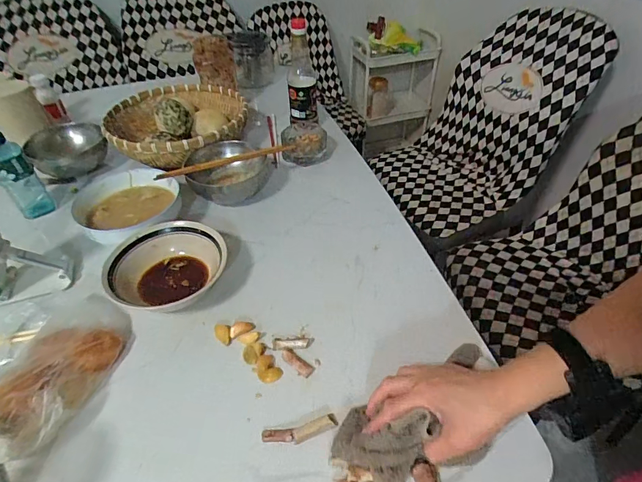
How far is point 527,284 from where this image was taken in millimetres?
951

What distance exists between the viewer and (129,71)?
1.380 meters

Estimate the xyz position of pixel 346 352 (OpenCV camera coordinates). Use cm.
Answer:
(3.4, 14.7, 52.6)

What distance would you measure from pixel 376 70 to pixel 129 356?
5.360 ft

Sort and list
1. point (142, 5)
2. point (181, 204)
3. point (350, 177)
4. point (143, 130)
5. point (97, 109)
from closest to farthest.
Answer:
point (181, 204), point (350, 177), point (143, 130), point (97, 109), point (142, 5)

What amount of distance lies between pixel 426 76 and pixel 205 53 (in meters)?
1.322

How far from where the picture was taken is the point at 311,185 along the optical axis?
2.616 feet

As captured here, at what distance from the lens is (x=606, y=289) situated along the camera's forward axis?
92.0cm

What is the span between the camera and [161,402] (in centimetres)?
47.8

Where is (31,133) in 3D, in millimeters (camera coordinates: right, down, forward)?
(-588, -218, 809)

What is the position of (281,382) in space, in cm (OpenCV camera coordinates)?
(-4.9, 17.6, 49.5)

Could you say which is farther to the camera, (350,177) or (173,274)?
(350,177)

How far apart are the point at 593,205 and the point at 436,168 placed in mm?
506

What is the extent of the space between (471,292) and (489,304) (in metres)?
0.050

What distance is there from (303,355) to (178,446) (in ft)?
0.571

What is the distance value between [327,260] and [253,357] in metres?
0.200

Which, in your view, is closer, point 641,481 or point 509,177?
point 641,481

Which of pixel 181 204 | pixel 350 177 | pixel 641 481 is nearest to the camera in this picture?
pixel 641 481

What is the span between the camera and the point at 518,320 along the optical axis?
0.875 metres

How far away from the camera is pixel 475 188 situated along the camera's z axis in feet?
4.064

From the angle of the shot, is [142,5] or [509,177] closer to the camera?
[509,177]

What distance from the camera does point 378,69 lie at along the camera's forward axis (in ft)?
5.862

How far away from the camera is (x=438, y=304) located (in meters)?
0.575
